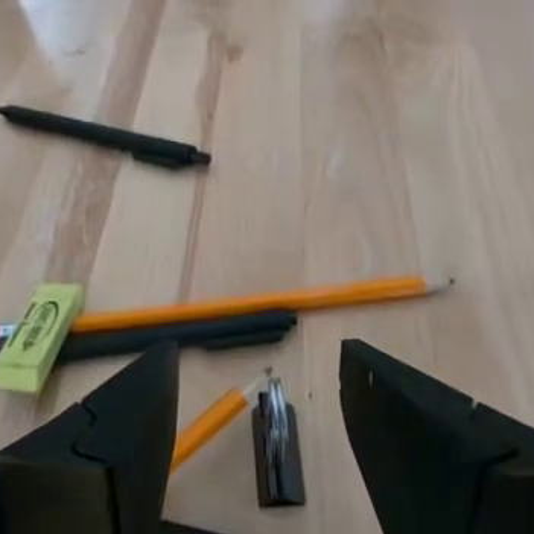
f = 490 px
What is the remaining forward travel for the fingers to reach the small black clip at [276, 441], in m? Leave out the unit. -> 0.031
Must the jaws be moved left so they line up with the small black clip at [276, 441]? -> No
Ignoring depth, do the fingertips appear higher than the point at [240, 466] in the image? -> Yes
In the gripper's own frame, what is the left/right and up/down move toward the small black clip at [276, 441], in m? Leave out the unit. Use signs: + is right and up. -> 0.011, -0.048
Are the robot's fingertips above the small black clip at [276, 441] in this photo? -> Yes
